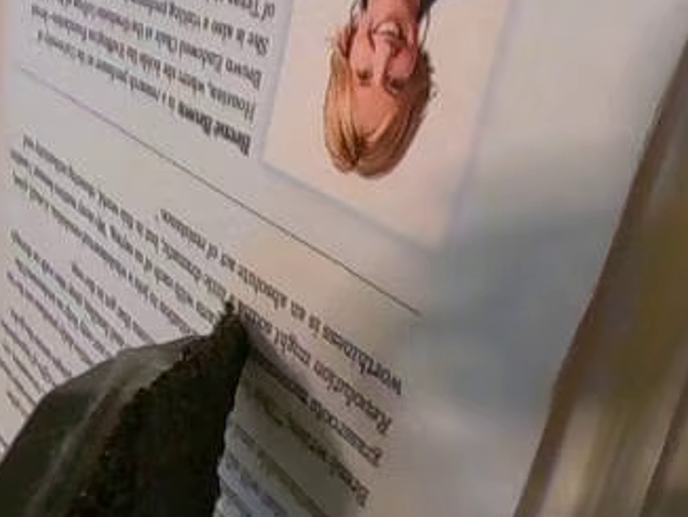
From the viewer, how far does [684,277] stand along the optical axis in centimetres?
8.3

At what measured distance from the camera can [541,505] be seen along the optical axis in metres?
0.087

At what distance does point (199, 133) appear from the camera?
126 mm

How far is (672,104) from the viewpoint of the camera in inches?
2.96

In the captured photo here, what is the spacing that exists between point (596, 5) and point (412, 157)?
0.086 ft

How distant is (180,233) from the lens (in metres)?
0.128

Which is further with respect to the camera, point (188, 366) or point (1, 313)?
point (1, 313)

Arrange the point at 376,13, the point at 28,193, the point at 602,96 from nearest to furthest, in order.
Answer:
the point at 602,96, the point at 376,13, the point at 28,193

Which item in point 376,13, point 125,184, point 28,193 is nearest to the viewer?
point 376,13

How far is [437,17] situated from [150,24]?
6.3 cm

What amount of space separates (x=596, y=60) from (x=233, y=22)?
0.060m

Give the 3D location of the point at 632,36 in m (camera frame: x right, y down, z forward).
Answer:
(0.027, -0.020, 0.076)

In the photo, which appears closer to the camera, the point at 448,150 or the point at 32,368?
the point at 448,150

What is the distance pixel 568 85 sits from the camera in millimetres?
80

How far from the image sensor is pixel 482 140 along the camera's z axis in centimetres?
8.8

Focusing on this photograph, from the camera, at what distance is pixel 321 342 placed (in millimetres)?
104

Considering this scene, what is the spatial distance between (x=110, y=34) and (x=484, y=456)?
10.0 centimetres

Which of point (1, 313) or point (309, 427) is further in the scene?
point (1, 313)

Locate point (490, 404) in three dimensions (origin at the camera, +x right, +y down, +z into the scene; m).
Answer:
(0.016, 0.015, 0.089)

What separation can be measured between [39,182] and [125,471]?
0.361ft

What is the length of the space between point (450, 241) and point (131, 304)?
0.067m

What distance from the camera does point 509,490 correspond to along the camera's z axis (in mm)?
88

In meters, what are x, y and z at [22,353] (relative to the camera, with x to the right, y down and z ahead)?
(-0.063, 0.019, 0.174)
